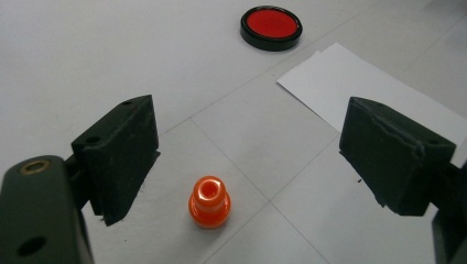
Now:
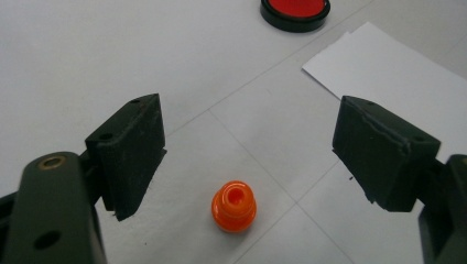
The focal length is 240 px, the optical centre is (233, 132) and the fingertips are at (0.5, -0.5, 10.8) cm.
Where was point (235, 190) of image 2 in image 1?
[208, 182]
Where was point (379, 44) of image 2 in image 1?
[346, 62]
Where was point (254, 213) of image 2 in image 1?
[228, 208]
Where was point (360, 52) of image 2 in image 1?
[329, 68]
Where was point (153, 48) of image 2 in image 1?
[140, 64]
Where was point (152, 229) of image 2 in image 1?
[132, 226]
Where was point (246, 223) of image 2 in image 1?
[221, 218]
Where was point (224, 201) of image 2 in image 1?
[198, 195]
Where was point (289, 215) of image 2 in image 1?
[262, 212]
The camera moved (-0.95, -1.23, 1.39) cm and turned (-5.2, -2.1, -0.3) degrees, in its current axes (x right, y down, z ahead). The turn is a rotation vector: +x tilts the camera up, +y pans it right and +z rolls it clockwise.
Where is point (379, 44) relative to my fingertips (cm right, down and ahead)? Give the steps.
In image 1: (346, 62)
Lens distortion: small
Corrected for the turn = (346, 62) rotated by (5.2, 2.1, 0.3) degrees = (361, 37)
Shift in x = 361 - 379 = -18 px
Pixels from centre = 361 - 233 = 128 px
Depth = (focal length * move right - pixels from centre * move ahead) / shift = (240 * (-0.95) - 128 * 1.39) / (-18) = (-228 - 177.92) / (-18) = -405.92 / (-18) = 22.6 cm
Right of the camera ~ 13.9 cm
Down from the camera ~ -8.4 cm
Offset = (right, down, depth) - fingertips = (13.9, -8.4, 22.6) - (0.5, -0.5, 10.8) = (13.4, -7.9, 11.8) cm
Between the fingers? no
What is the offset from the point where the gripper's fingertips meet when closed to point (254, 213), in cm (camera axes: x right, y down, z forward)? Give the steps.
In image 1: (228, 208)
Lens distortion: small
Corrected for the turn = (228, 208) rotated by (5.2, 2.1, 0.3) degrees = (236, 185)
Shift in y = 185 - 213 = -28 px
Pixels from centre = 185 - 132 = 53 px
Depth = (focal length * move down - pixels from centre * move ahead) / shift = (240 * (-1.23) - 53 * 1.39) / (-28) = (-295.2 - 73.67) / (-28) = -368.87 / (-28) = 13.2 cm
Right of the camera = (x - centre x) * depth / focal length = (254 - 233) * 13.2 / 240 = 1.2 cm
Down from the camera = (y - centre y) * depth / focal length = (213 - 132) * 13.2 / 240 = 4.5 cm
Offset = (right, down, depth) - fingertips = (1.2, 4.5, 13.2) - (0.5, -0.5, 10.8) = (0.7, 5.0, 2.4) cm
Between the fingers? no
